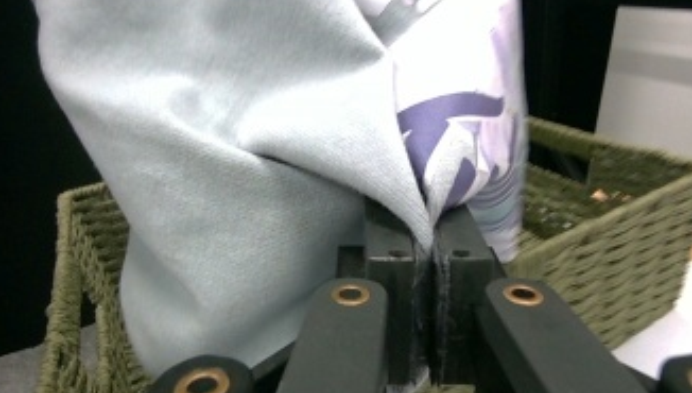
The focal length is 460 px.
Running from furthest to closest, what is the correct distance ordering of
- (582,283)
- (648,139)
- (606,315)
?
(648,139), (606,315), (582,283)

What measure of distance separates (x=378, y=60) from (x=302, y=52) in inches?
0.65

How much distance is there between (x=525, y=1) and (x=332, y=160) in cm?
139.2

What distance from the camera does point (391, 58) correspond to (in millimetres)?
99

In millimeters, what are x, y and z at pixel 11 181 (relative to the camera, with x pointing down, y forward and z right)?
(-31, 991, -693)

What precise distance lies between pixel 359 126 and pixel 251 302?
47 millimetres

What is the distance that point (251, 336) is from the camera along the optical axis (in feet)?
0.357

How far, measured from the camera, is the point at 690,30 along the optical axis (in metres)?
1.212

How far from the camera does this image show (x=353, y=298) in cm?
7.4

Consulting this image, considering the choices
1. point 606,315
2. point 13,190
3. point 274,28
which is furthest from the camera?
point 13,190

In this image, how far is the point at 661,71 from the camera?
130.2 cm

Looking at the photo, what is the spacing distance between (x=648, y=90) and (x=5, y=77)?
1.634 metres

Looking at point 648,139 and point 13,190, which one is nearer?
point 13,190

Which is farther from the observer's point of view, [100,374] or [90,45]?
[100,374]

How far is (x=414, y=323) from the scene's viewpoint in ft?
0.278

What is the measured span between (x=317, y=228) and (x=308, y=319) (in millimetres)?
40

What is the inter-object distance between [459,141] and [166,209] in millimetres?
65

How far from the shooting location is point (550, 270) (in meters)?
0.234

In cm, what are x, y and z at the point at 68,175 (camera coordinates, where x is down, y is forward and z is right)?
(-4.6, 103.2, -60.1)

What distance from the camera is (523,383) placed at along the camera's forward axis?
5.8 cm

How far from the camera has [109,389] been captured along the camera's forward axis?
0.256 metres

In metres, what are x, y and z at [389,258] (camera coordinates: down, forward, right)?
(0.011, 0.080, 0.008)

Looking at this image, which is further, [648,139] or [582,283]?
[648,139]
